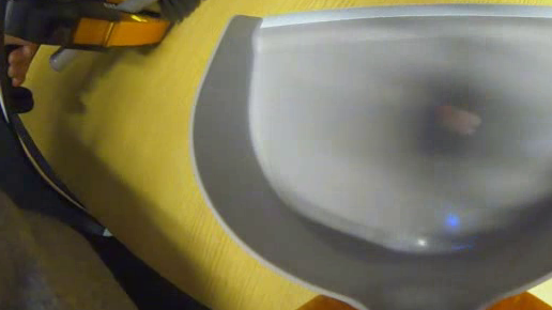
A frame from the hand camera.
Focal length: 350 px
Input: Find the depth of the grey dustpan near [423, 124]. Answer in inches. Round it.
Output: ~6 in.
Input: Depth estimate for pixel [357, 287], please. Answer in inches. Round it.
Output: ~5 in.
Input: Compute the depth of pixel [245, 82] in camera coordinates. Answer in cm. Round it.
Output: ~17 cm.
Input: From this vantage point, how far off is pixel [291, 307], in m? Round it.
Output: ~0.23 m.
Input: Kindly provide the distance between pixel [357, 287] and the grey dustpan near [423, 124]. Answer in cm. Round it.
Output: ~9 cm.
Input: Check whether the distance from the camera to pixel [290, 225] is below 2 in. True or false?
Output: False.
